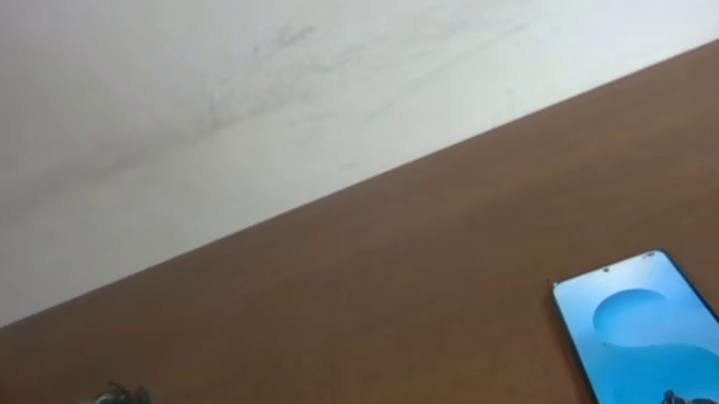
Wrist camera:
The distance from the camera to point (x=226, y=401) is 0.407 m.
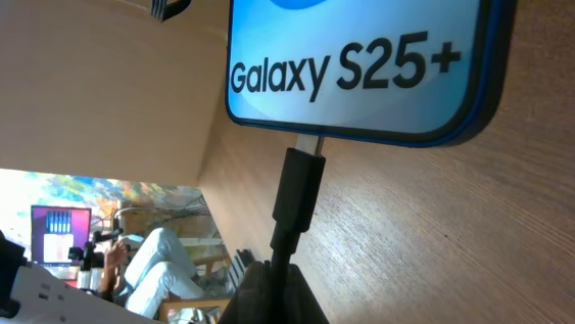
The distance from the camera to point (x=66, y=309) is 0.269 m.
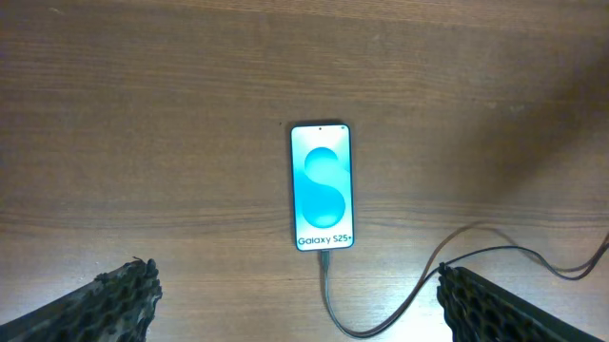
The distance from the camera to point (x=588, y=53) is 0.430 m.
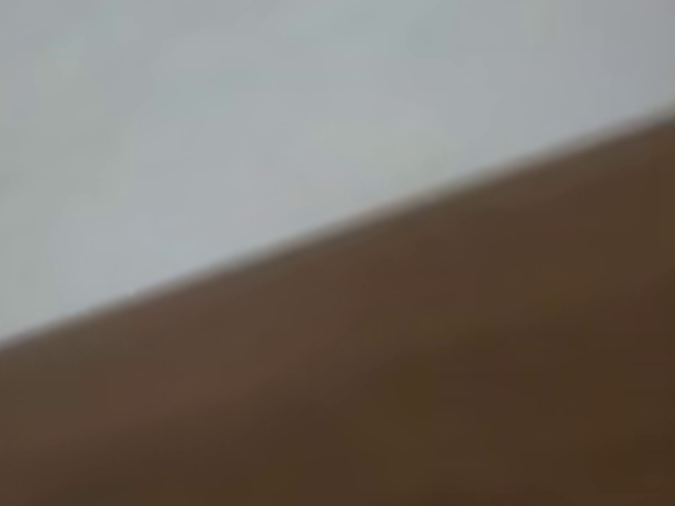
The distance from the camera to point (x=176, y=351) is 0.628 m.
